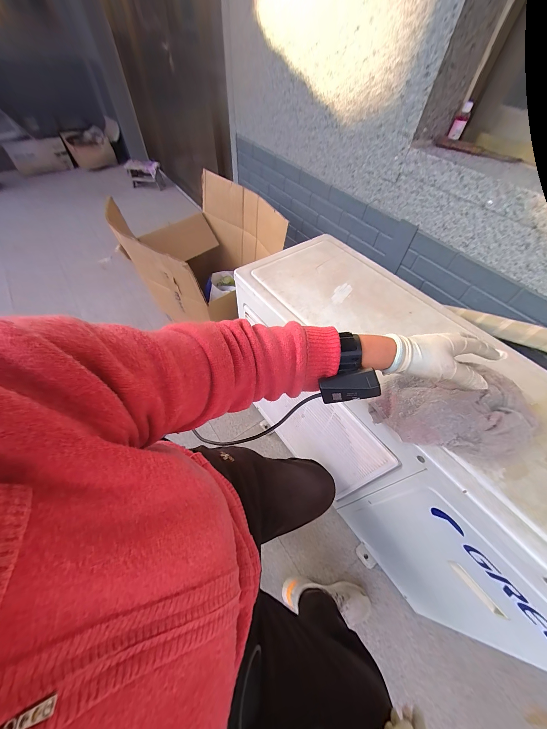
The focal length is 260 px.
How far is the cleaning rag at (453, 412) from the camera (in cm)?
42.3
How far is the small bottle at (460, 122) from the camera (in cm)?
67.8
